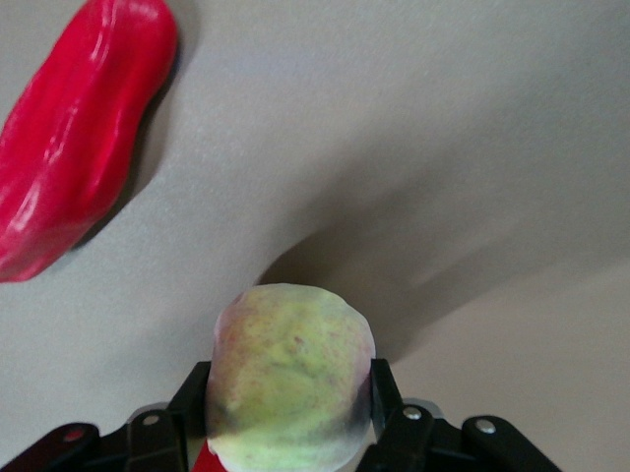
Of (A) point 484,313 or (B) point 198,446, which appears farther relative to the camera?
(A) point 484,313

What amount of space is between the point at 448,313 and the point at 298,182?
92mm

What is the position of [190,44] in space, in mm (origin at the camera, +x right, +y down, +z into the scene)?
(-46, -70, 138)

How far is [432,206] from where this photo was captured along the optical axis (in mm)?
156

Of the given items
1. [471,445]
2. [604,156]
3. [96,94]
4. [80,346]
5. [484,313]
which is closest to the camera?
[471,445]

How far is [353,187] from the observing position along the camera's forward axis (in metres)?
0.155

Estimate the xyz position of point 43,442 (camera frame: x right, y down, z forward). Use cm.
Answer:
(-7.3, 5.5, 10.1)

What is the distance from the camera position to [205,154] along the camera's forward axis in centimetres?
15.5

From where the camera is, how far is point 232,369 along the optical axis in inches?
5.13

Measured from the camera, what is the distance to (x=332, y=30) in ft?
0.434

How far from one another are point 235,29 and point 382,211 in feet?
0.289

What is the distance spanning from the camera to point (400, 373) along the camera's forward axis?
0.193 meters

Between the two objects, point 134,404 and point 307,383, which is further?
point 134,404

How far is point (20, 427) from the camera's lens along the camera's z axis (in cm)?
23.9

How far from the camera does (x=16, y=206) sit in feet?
0.423

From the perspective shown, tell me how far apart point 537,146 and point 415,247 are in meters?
0.060

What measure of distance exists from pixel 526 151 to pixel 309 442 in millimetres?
130

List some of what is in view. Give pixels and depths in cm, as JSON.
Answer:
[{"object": "peach", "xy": [289, 378], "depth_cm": 12.7}]
